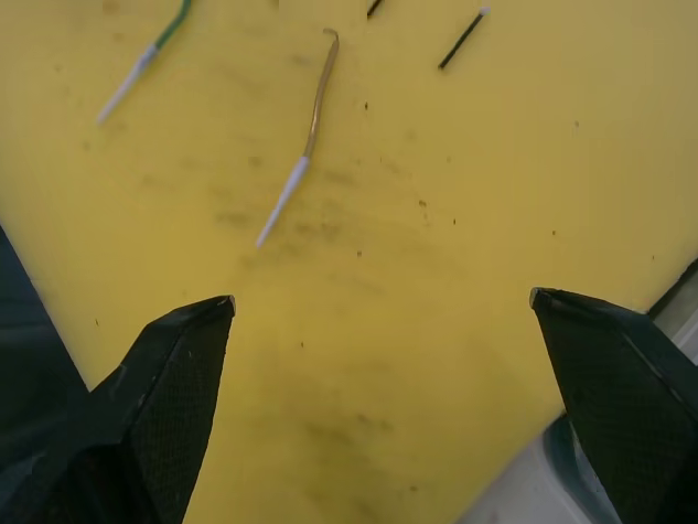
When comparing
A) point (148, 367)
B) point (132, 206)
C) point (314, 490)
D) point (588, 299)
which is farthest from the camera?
point (132, 206)

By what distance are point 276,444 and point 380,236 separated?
3.50 inches

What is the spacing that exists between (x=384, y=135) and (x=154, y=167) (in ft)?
0.333

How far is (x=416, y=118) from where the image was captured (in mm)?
202

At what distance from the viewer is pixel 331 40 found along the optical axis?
0.700 feet

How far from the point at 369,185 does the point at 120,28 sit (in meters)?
0.144

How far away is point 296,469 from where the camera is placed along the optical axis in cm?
14.9

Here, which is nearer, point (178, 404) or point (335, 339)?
point (178, 404)

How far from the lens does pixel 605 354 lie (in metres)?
0.076

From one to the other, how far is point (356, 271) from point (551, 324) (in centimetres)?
9.1

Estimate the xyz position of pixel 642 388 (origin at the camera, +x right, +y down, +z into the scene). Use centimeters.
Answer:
(4.6, 2.0, 6.7)

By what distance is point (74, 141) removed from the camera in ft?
0.602

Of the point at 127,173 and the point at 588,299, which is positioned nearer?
the point at 588,299

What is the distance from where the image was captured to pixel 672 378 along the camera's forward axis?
0.063 metres

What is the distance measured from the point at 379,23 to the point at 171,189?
135 mm

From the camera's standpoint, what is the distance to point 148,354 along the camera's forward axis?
69mm

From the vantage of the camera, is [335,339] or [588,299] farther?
[335,339]

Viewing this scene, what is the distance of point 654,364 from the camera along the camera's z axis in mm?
66

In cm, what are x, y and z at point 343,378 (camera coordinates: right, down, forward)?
(-0.2, 4.4, 16.1)

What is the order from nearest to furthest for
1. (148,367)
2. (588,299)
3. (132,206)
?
(148,367)
(588,299)
(132,206)

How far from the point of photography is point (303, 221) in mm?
180

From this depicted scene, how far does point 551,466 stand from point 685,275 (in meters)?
0.107

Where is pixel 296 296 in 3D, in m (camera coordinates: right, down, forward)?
(-0.021, 0.013, 0.169)
